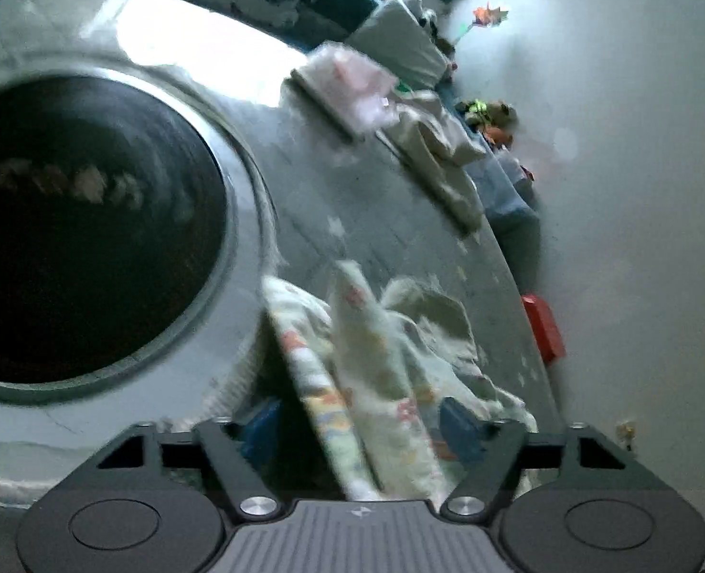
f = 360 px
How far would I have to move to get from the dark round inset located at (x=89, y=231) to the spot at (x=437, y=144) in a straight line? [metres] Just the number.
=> 0.459
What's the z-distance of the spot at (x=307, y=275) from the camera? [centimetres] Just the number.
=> 24.0
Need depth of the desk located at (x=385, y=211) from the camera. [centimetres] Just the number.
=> 35.5
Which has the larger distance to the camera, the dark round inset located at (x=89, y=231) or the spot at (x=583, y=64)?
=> spot at (x=583, y=64)
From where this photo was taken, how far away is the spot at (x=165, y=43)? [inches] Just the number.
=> 9.8
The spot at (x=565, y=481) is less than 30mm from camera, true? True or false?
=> false
